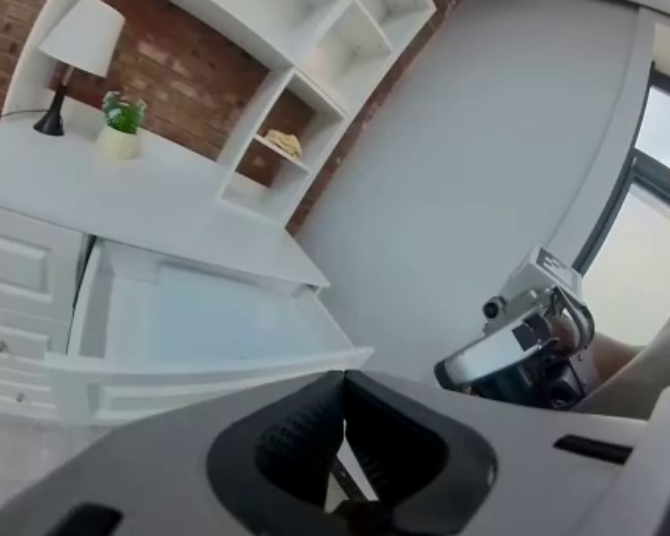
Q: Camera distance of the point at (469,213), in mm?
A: ~797mm
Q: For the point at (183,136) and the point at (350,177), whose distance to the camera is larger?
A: the point at (350,177)
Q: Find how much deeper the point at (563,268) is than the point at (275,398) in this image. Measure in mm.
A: ~110mm
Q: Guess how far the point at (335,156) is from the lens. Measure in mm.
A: ~1215mm
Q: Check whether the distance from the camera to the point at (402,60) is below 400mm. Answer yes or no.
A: no
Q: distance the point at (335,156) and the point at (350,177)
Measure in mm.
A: ~154mm
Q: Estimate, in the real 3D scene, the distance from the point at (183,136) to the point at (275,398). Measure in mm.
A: ~1064mm
